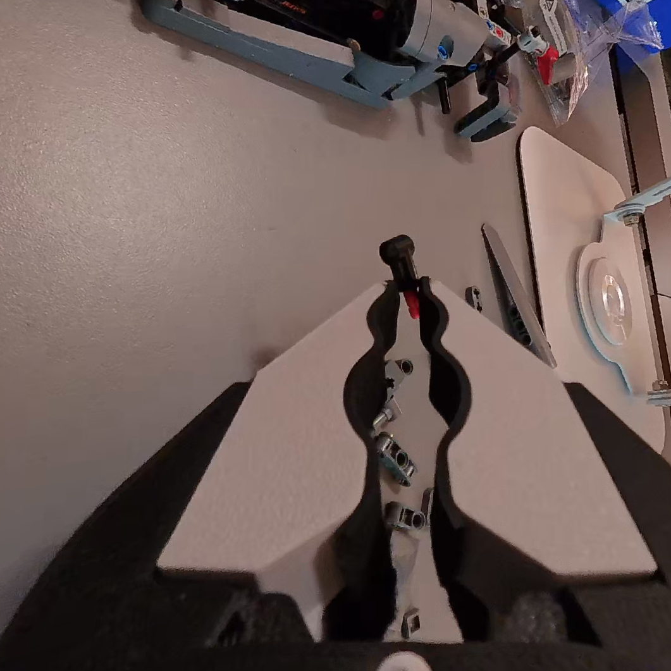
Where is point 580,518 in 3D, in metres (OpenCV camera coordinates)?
(0.034, 0.025, 0.066)

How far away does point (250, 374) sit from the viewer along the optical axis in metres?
0.170

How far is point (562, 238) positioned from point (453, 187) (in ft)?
0.352

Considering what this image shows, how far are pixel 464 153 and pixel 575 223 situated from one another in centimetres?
11.6

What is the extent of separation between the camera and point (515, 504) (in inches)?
2.71

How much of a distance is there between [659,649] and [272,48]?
0.199 metres

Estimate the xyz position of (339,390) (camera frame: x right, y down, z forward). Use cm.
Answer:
(0.2, 1.0, 9.3)

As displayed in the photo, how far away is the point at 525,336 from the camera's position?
0.859 ft

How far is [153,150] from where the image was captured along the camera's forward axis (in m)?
0.165

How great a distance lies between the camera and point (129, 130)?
0.161 meters

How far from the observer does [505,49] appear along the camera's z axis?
25.3 cm

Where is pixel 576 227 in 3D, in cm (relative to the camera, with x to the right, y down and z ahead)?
(16.8, -7.5, 32.9)

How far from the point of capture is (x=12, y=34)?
0.482 feet

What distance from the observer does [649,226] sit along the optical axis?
43.6 cm

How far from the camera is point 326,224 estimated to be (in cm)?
20.0
